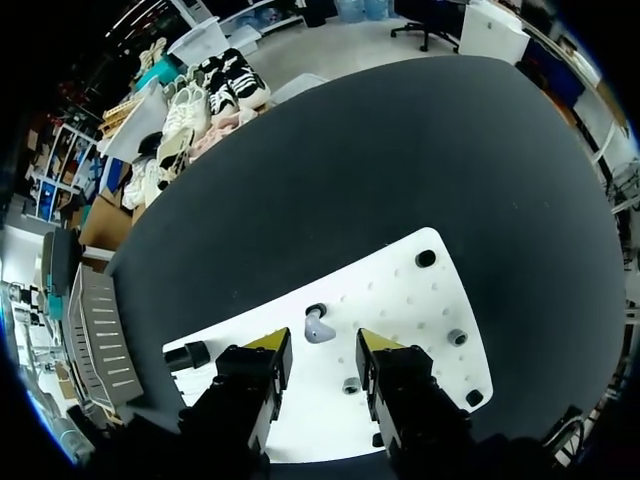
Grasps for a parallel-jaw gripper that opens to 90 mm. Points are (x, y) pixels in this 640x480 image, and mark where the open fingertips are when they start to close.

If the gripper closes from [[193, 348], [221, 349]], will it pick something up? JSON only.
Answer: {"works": true}

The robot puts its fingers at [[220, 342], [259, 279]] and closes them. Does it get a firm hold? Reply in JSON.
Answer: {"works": false, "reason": "misses"}

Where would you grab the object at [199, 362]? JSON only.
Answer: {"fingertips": [[190, 320], [227, 379]]}

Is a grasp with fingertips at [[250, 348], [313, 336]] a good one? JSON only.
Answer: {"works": false, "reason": "finger_hits_object"}

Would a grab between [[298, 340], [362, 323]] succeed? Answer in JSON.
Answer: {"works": true}

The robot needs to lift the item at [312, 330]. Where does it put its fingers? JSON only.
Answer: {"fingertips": [[322, 294], [327, 349]]}

